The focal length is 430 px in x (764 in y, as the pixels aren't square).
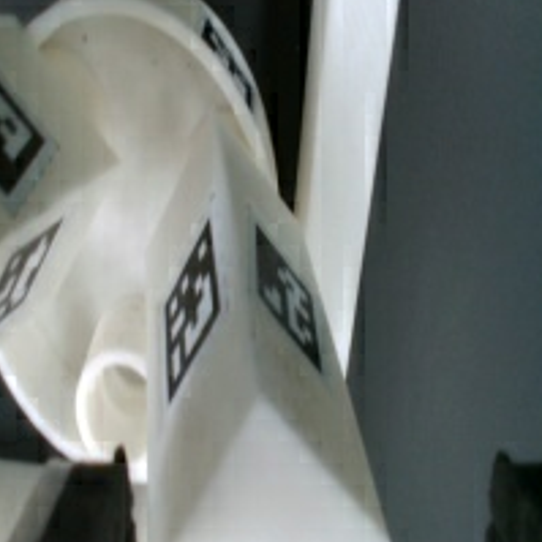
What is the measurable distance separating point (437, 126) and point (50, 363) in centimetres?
15.8

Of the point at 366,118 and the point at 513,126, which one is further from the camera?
the point at 513,126

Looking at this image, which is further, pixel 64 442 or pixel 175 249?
pixel 64 442

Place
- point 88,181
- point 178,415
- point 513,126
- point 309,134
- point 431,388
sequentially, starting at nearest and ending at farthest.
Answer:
point 178,415
point 88,181
point 309,134
point 513,126
point 431,388

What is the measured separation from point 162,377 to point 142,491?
0.095 meters

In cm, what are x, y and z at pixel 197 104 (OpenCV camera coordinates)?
(-2.6, -3.3, 15.1)

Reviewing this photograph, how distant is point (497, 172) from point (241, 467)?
0.459ft

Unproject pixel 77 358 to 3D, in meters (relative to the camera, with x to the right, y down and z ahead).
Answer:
(-0.078, 0.020, 0.176)

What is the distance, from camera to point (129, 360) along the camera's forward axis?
15.3 cm

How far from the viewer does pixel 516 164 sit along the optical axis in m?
0.172

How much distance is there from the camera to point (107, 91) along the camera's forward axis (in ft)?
0.490

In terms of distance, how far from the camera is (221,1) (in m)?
0.150

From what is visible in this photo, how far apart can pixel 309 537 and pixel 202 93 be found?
95 millimetres

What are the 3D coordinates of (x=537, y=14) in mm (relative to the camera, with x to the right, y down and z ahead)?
(99, -53, 157)

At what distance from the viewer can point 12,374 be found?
0.506 feet

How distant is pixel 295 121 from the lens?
16.3cm

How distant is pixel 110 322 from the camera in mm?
160

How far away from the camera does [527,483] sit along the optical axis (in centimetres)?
7.5

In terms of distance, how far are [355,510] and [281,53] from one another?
101 mm

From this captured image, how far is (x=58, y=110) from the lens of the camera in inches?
4.78

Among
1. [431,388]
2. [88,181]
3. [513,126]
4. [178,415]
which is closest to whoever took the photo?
[178,415]

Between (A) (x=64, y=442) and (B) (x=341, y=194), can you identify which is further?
(A) (x=64, y=442)

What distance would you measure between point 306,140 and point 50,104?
78 mm
